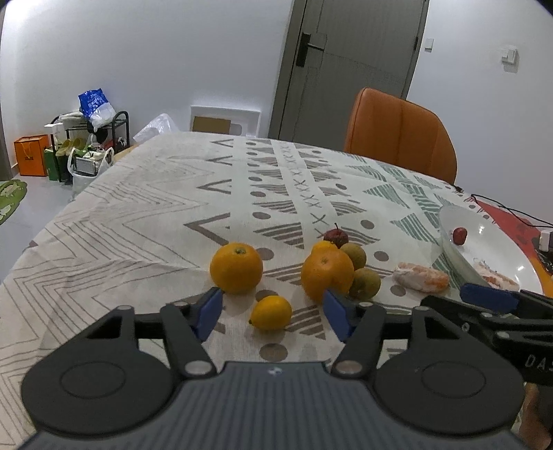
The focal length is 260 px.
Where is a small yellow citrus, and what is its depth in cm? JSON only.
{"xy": [271, 312], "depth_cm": 16.6}
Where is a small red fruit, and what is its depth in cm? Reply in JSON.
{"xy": [336, 236], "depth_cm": 24.4}
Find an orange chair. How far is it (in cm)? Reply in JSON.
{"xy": [401, 137], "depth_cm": 76.4}
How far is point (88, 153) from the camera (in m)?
1.262
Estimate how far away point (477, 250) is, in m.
0.304
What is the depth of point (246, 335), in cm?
16.6
